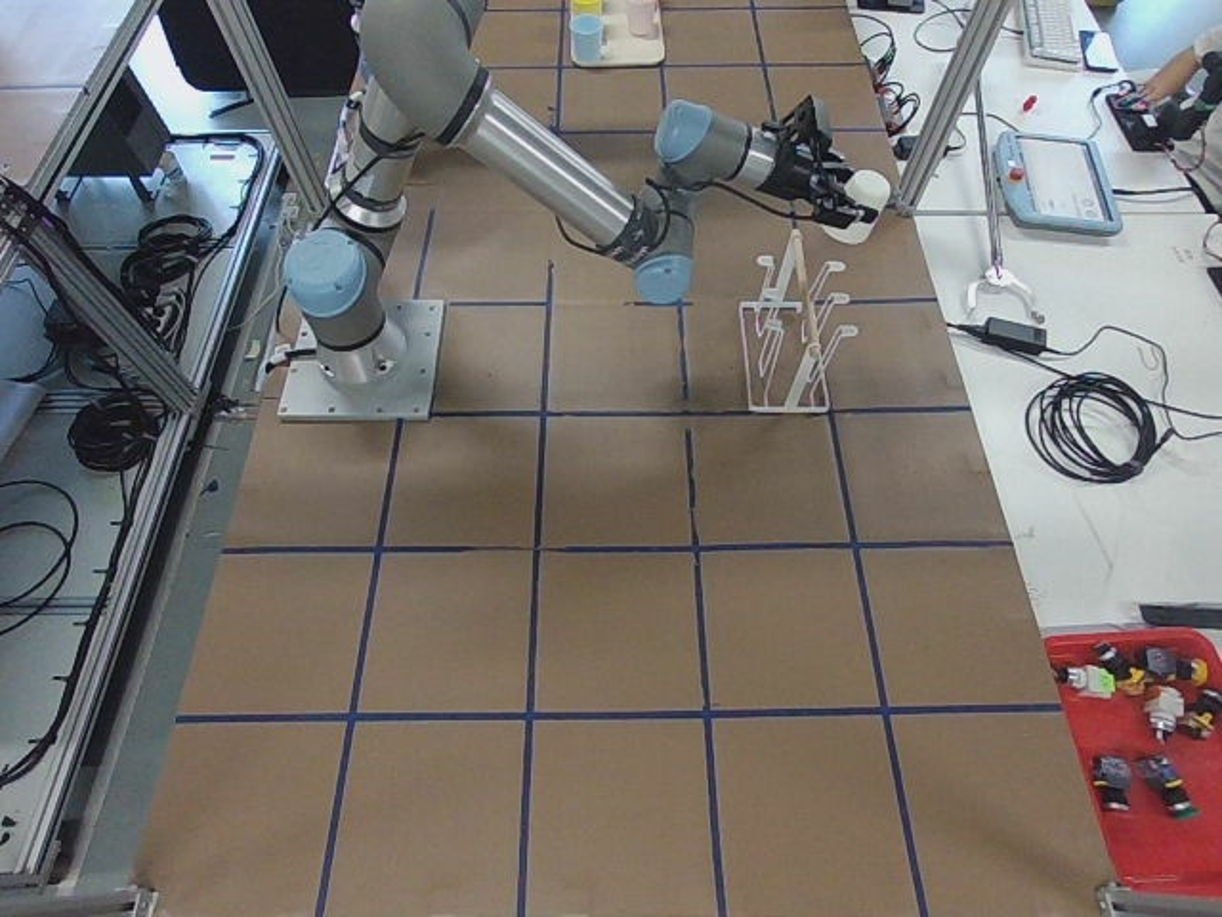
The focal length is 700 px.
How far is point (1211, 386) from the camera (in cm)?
128.3
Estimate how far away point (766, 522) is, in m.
1.078
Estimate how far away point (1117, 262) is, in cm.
143.5
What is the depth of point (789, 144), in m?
0.928
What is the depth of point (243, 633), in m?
1.003
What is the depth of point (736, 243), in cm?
136.7
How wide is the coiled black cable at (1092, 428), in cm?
23.9
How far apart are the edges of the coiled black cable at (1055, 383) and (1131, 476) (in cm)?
20.3
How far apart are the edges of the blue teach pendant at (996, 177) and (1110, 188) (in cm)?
23.6
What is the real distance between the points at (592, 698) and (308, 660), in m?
0.401
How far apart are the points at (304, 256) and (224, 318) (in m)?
1.348
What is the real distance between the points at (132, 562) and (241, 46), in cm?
128.0
